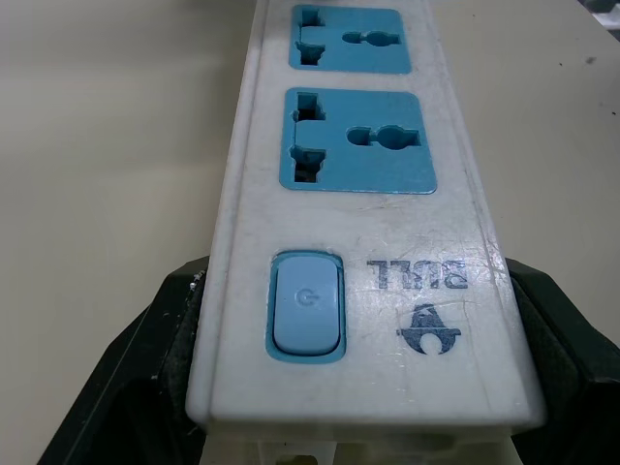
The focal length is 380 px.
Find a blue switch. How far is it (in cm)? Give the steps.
Position in the image: (307, 318)
Opposite edges: (306, 256), (306, 355)
Size in pixels = 355 - 256 = 99 px
Actual size ≈ 1.8 cm
Depth = focal length · actual size / size in pixels = 380 · 1.8 / 99 = 6.9 cm
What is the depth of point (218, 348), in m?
0.062
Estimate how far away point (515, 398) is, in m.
0.061
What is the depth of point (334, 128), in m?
0.089
